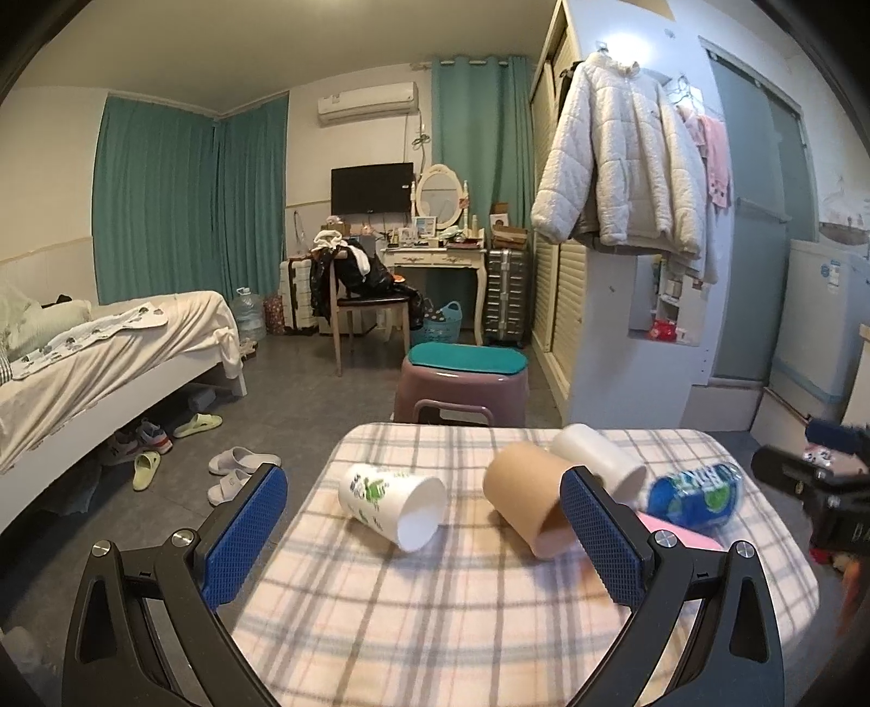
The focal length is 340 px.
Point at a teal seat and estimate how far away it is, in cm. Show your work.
Position in the image: (448, 357)
Endpoints: (408, 353), (527, 363)
Size in pixels = sqrt((527 - 408)^2 + (363 - 353)^2) = 119 px
True size: about 30.9 cm
Distance from the camera = focal length * true size / size in pixels = 340 * 30.9 / 119 = 88.3 cm
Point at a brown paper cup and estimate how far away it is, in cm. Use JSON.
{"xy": [521, 482], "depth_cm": 25.7}
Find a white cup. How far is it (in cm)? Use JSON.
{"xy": [403, 507], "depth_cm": 24.6}
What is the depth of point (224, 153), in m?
2.591
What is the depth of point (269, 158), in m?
2.586
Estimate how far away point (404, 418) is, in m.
0.851
